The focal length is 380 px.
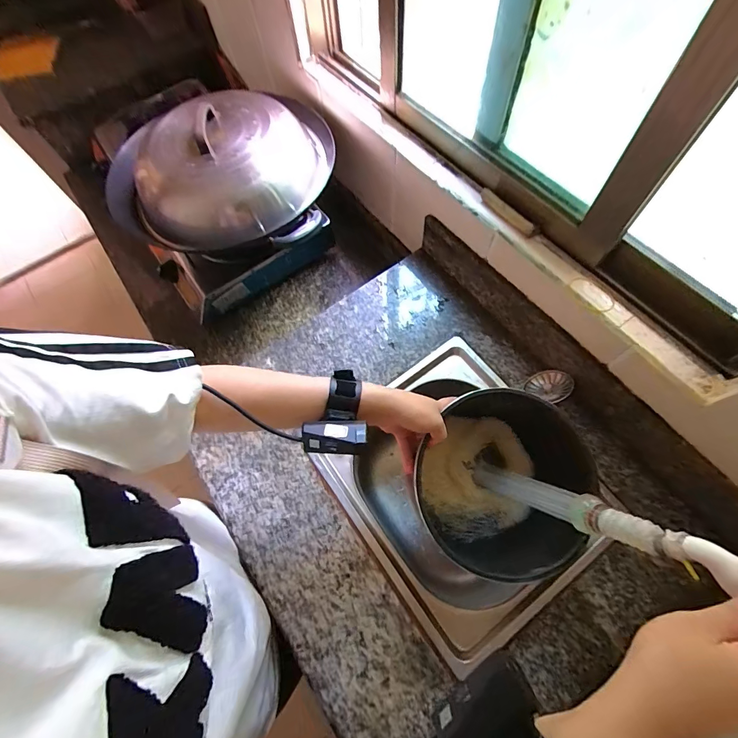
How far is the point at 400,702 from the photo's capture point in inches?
18.92

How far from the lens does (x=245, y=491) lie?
1.939 ft

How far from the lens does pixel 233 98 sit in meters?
0.714

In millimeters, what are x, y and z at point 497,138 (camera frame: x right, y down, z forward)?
(196, -352, 577)

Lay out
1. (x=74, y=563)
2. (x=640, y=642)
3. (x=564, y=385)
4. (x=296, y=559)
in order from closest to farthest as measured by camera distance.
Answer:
1. (x=74, y=563)
2. (x=640, y=642)
3. (x=296, y=559)
4. (x=564, y=385)

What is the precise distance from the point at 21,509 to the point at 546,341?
2.063 ft

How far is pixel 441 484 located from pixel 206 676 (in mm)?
416

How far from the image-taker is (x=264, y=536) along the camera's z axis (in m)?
0.565

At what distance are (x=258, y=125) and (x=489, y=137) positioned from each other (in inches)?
16.07

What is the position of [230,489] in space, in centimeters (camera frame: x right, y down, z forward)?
(-21.7, 18.9, 59.2)

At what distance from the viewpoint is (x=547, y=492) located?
1.568 ft

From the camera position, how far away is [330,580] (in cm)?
53.5

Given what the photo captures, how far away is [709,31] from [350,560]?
67.2 centimetres

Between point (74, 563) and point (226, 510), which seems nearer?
point (74, 563)

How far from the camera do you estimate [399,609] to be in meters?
0.515

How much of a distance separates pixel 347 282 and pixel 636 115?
612 millimetres

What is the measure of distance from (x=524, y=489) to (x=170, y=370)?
0.448 meters

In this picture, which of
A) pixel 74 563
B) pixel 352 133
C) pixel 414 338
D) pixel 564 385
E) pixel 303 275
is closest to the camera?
pixel 74 563

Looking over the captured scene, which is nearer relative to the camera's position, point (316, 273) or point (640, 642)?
point (640, 642)

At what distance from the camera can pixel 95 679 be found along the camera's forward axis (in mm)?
189

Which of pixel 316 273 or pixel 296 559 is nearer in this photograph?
pixel 296 559

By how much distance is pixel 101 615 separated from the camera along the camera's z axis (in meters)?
0.205

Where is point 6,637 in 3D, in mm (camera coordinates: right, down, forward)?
(-160, 118, 167)
